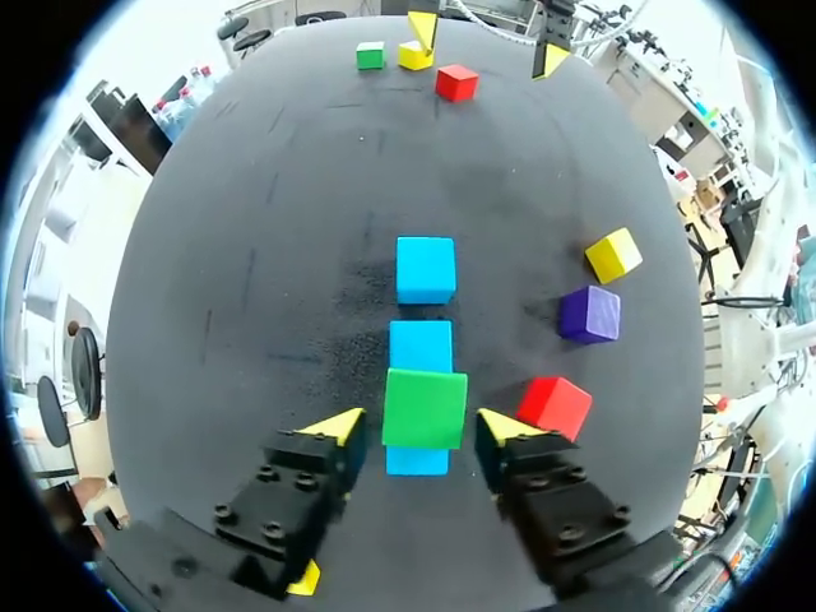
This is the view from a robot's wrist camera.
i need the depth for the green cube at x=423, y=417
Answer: 94 mm
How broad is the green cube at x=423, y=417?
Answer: 30 mm
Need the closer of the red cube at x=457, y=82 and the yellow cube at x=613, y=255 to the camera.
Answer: the yellow cube
